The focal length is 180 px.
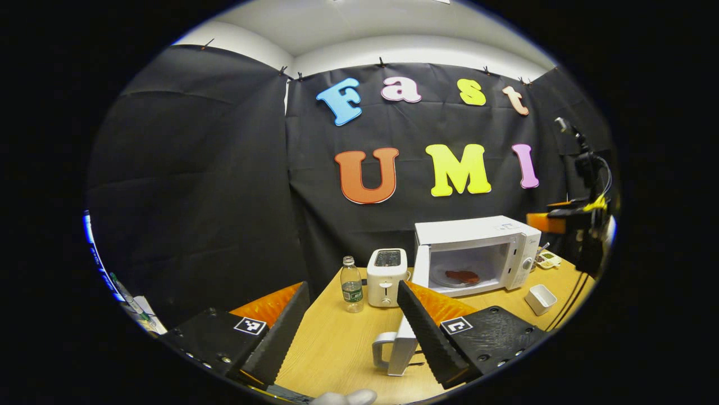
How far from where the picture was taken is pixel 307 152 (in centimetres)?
82.6

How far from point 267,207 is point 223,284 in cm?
42.8

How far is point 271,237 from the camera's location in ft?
2.324

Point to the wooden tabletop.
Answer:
(331,349)

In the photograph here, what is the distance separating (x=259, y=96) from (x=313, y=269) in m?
1.063

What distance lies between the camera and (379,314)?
0.439 metres

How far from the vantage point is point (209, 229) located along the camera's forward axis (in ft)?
1.594

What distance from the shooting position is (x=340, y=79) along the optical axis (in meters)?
0.803

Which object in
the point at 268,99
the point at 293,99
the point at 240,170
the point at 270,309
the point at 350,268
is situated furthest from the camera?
the point at 293,99

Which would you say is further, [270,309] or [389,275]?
[389,275]

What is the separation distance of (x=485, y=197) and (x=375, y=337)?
2.764 ft

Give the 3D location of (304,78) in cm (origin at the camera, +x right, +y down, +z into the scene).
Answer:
(-33.0, -89.2, 81.5)

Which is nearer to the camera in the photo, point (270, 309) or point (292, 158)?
point (270, 309)

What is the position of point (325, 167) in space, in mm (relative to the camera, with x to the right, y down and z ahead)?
(-155, -205, 833)

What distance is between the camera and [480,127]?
72.2cm

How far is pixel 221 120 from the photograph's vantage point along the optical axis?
19.66 inches

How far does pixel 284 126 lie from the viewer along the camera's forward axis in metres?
0.779

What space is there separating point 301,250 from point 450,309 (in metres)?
0.847
